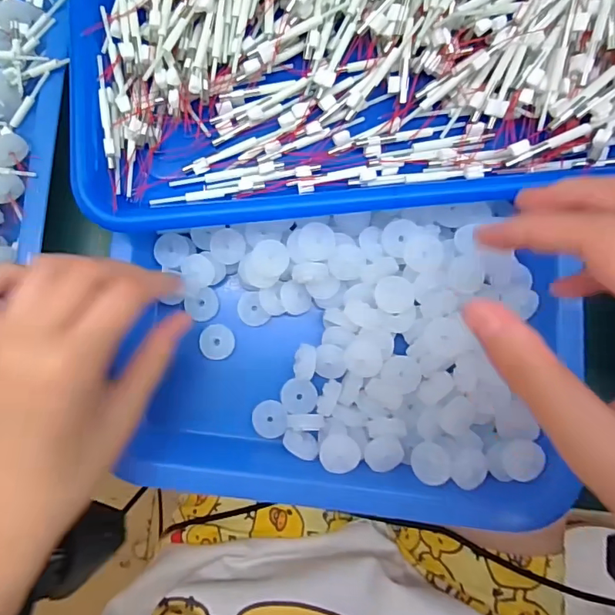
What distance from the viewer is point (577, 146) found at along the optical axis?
0.254 meters

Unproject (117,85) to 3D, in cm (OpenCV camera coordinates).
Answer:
(-10.7, -12.5, 24.3)

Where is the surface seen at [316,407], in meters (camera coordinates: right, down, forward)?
(0.003, 0.056, 0.284)

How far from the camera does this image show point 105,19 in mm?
235

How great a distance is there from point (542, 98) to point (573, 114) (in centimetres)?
1.7

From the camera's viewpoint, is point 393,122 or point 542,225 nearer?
point 542,225

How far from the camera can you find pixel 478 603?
442mm

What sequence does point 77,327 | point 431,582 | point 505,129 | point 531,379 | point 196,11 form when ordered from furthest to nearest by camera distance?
point 431,582 > point 505,129 > point 196,11 > point 77,327 > point 531,379

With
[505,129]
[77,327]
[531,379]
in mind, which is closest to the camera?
[531,379]

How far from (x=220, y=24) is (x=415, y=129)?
0.120 meters

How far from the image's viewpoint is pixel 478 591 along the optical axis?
44.2cm

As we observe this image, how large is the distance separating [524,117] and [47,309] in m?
0.263

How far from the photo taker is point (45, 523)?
0.195m

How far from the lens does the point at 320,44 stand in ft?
0.821

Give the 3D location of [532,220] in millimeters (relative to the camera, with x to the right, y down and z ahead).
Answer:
(78, -32, 175)

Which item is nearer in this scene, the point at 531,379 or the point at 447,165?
the point at 531,379

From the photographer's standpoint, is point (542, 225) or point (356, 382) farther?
point (356, 382)

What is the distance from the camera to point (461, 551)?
446 mm

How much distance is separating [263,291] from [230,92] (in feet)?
0.379

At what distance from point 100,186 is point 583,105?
0.253m

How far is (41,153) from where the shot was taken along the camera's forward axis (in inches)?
10.26

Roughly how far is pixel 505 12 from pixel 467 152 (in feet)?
0.244

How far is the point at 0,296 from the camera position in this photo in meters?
0.197
